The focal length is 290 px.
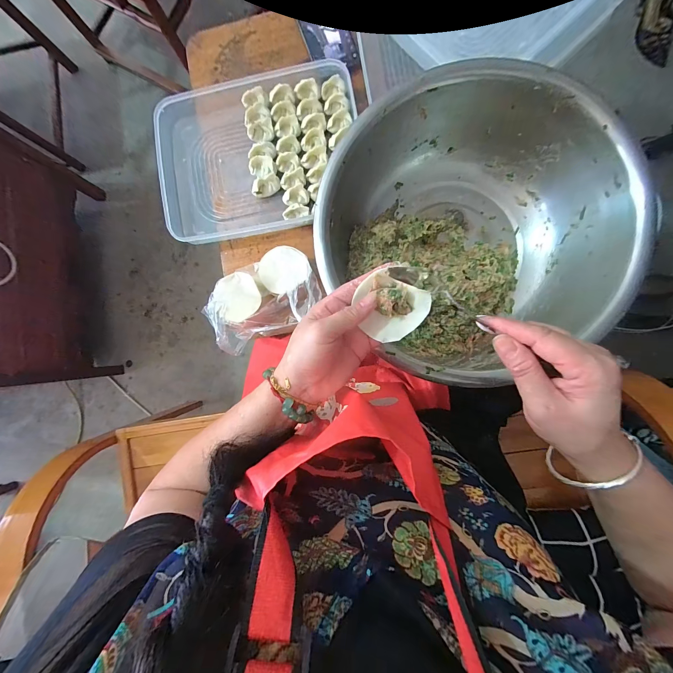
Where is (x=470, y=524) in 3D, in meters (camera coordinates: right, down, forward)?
(0.101, 0.141, 0.218)

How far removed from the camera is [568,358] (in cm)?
20.1

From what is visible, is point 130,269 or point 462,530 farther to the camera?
point 130,269

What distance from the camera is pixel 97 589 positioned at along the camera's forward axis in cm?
17.4

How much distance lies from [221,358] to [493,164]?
94.8 centimetres

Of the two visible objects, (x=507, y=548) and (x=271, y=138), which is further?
(x=271, y=138)

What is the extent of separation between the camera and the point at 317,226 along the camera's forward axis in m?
0.369

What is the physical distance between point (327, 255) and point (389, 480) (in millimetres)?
265

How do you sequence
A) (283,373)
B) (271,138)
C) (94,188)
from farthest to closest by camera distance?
1. (94,188)
2. (271,138)
3. (283,373)

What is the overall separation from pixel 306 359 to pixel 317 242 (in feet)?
0.584

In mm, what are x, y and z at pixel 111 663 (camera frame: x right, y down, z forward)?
(-105, 152, 135)

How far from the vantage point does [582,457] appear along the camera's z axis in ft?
0.715

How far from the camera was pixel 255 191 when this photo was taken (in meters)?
0.489

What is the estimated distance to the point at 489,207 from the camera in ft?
1.560

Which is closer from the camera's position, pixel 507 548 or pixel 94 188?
pixel 507 548

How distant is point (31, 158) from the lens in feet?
2.682

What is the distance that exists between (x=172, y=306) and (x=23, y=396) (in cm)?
67.3

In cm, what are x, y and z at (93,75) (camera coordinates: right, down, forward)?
(-96.8, -103.7, 115.2)

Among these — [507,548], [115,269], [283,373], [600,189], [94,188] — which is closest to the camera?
[507,548]

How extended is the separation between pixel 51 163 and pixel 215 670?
125.9 centimetres

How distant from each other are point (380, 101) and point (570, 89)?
8.66 inches

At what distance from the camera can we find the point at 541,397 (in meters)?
0.210

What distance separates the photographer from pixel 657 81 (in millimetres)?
1014
